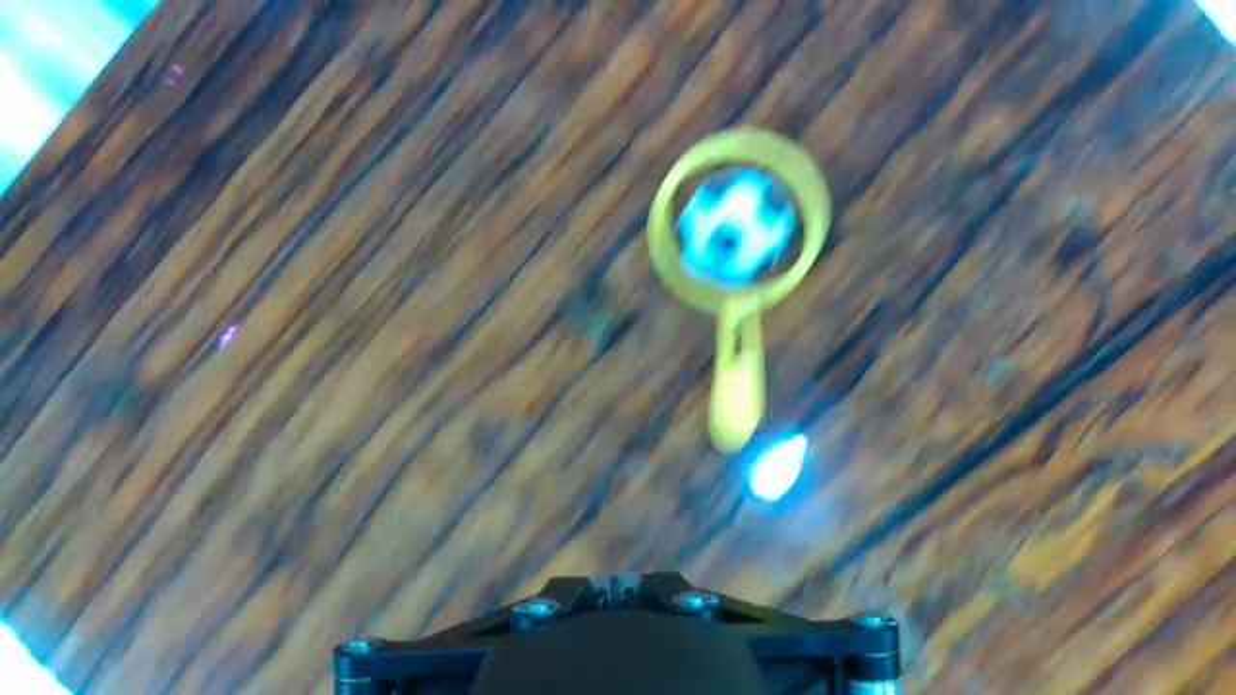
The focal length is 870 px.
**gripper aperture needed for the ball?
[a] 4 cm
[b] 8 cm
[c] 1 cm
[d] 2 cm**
a

